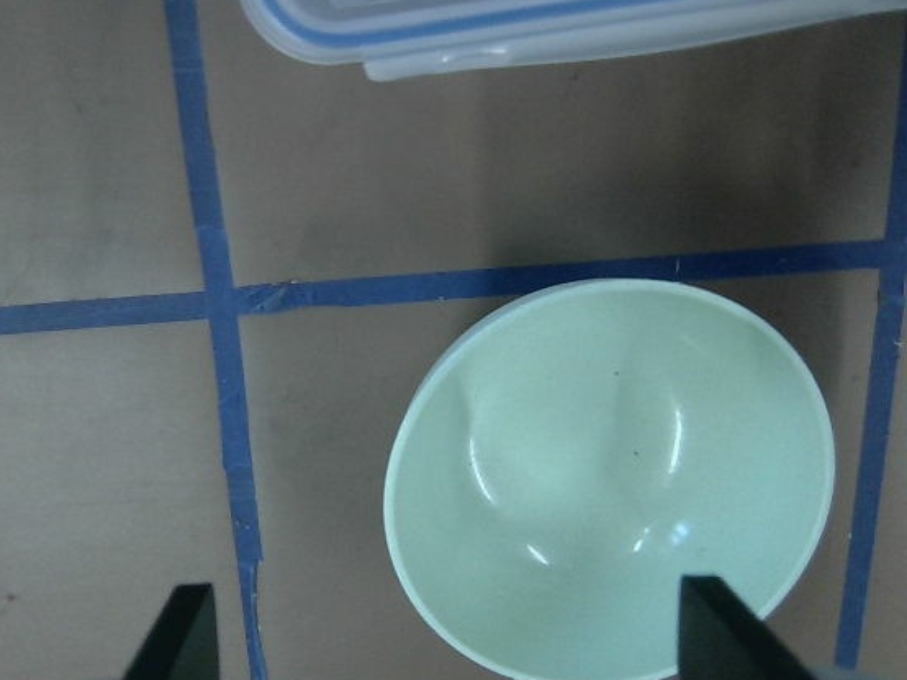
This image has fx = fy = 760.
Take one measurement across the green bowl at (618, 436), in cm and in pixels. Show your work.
True span ≈ 13.5 cm
Edge pixels: (413, 600), (798, 357)
Span in pixels = √((798 − 413)² + (600 − 357)²) = 455 px
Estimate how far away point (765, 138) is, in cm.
25.5
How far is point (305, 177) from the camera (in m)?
0.254
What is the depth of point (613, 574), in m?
0.274
